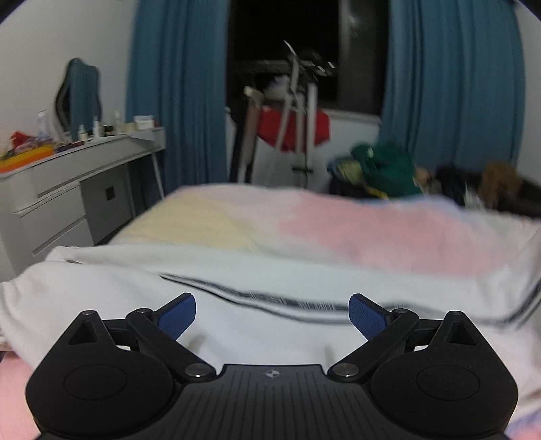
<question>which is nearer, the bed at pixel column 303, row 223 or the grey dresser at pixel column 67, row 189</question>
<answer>the bed</answer>
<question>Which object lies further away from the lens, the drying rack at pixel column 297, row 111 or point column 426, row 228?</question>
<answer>the drying rack at pixel column 297, row 111</answer>
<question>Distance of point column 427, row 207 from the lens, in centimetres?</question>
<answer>55.0 centimetres</answer>
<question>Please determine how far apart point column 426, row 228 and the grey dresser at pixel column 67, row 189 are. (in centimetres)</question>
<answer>133.6 centimetres</answer>
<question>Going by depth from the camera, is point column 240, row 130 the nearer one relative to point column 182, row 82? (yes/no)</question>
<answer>yes</answer>
